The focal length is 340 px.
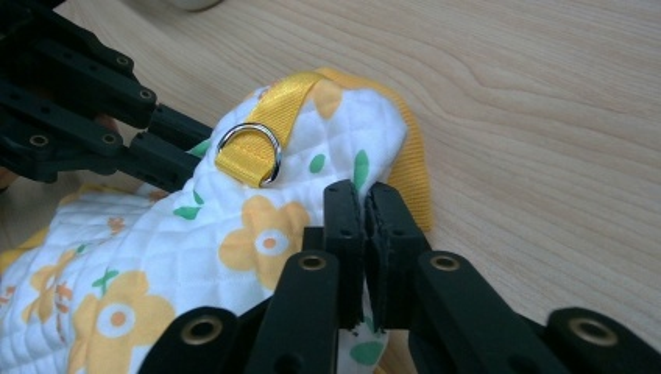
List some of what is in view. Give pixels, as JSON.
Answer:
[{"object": "metal D-ring", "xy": [250, 153]}]

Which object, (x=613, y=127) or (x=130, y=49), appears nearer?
(x=613, y=127)

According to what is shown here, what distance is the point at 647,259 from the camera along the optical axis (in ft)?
0.383

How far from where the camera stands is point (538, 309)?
11.7 centimetres

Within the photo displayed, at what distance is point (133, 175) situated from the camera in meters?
0.154

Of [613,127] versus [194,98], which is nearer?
[613,127]

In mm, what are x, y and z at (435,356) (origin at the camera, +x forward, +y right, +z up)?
(63, 20, -32)

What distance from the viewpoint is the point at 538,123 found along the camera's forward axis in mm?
154

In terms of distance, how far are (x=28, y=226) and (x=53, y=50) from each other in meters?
0.125

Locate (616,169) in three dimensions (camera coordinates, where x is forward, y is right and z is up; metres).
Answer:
(0.135, 0.115, 0.007)

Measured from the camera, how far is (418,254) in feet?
0.242

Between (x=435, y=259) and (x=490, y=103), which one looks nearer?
(x=435, y=259)

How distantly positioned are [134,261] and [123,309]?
1.4 cm

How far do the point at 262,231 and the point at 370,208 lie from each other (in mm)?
31

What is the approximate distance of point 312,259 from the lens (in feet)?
0.232

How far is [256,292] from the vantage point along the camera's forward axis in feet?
0.287

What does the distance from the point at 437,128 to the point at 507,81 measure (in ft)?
0.146

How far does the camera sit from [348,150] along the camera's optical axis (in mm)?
109
